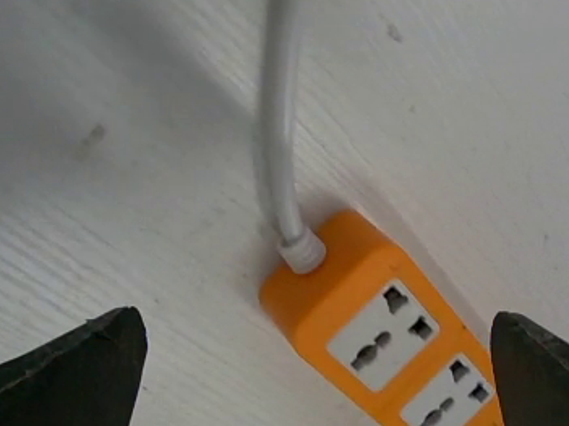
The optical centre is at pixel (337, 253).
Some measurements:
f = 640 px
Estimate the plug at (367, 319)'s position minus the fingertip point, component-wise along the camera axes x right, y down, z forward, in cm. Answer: (1.5, 0.5, 6.6)
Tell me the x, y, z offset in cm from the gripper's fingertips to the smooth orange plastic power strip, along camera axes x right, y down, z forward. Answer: (-0.3, 0.0, 5.7)
